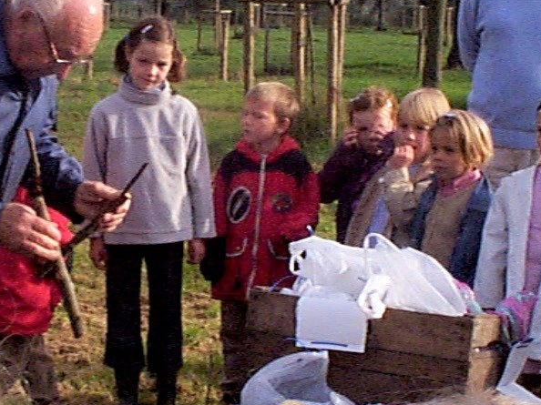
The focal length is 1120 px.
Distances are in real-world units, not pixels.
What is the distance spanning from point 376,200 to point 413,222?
0.33 metres

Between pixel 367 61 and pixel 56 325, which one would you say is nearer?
pixel 56 325

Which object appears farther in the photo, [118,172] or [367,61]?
[367,61]

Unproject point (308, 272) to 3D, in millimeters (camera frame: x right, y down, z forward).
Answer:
(121, 224, 3604)

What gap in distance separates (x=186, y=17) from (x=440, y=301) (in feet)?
130

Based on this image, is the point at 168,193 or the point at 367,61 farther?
the point at 367,61

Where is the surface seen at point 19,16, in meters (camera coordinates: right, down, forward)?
(-0.75, -0.55, 3.34)

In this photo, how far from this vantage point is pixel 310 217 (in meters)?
5.09

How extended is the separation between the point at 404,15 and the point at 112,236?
48396mm

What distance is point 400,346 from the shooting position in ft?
11.3

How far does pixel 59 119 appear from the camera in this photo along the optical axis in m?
15.6

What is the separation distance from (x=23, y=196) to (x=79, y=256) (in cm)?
355

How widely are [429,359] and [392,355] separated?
12cm

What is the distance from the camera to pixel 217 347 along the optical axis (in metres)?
6.09

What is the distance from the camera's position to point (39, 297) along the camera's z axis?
4808mm

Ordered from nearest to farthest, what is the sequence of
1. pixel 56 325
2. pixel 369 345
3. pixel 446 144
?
pixel 369 345
pixel 446 144
pixel 56 325

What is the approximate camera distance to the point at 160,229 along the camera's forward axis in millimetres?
4906

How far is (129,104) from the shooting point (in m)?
4.93

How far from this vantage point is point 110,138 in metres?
4.91

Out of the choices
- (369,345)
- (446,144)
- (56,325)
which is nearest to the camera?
(369,345)

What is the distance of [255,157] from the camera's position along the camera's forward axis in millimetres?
5119

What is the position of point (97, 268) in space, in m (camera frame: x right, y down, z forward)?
(-0.77, 0.29, 5.00)

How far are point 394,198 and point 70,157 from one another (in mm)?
1429
